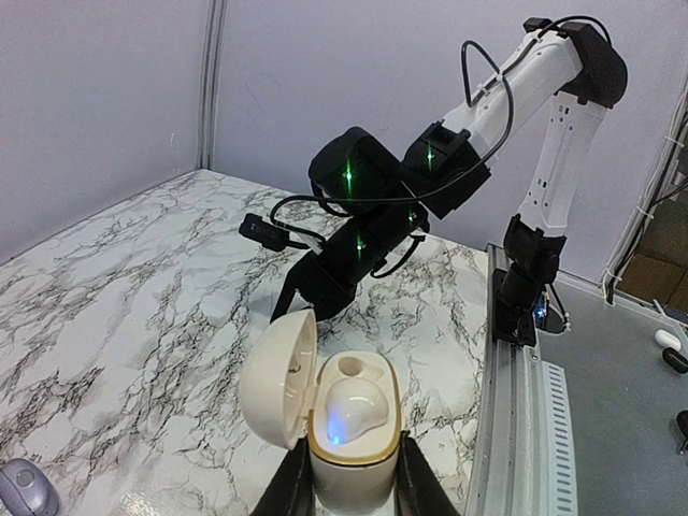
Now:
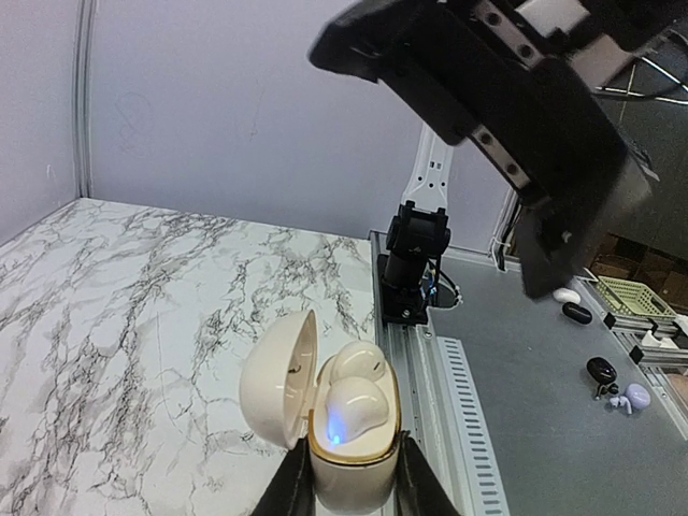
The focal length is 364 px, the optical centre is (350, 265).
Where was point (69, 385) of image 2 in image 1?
[172, 348]
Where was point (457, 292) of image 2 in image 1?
[566, 319]
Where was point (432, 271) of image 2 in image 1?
[545, 294]
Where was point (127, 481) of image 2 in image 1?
[217, 451]
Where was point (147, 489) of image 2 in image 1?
[236, 463]
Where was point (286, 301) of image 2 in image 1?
[402, 301]
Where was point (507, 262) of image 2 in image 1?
[616, 297]
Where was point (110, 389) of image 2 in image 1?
[214, 359]
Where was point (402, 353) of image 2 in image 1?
[507, 372]
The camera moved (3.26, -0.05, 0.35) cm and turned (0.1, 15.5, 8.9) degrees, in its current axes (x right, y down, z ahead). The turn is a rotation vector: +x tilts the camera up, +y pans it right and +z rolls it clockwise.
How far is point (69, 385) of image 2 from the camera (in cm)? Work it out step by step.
Match in image 1: (172, 348)
Lens distortion: too large to triangulate
Depth by eye ~ 29.6 cm
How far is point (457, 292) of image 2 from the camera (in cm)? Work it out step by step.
Match in image 1: (566, 319)
Lens distortion: too large to triangulate
Depth by eye ~ 61.8 cm
